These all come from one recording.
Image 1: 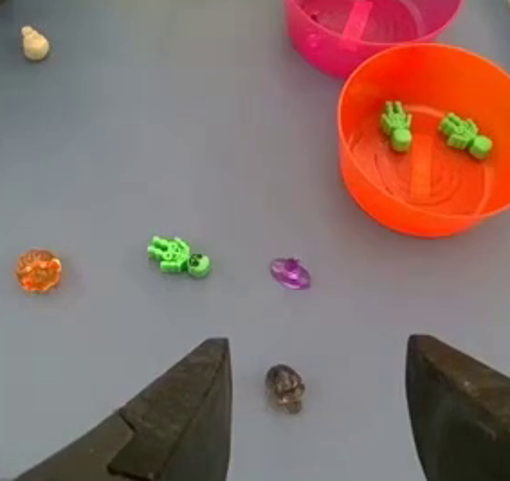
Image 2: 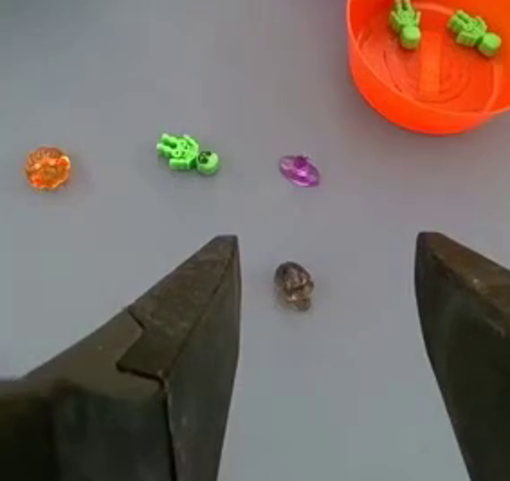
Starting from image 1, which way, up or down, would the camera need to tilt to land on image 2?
down
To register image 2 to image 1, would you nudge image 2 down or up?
down
